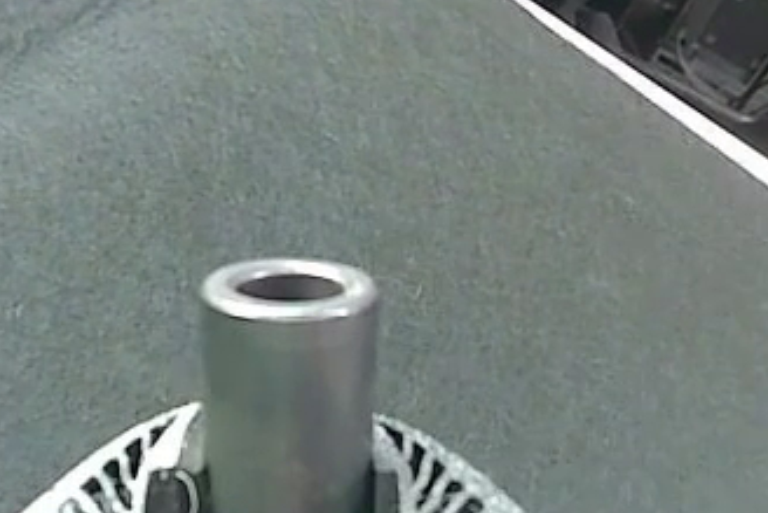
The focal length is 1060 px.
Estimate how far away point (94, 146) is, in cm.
33.0
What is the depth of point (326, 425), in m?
0.118
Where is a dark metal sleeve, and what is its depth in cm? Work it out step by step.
Pixel: (289, 324)
Opposite edges: (204, 439), (371, 439)
Size in the image = 371 - 204 = 167 px
True size ~ 1.9 cm
Distance = focal length * true size / size in the image = 1060 * 1.9 / 167 = 12.1 cm
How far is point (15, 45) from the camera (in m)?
0.350
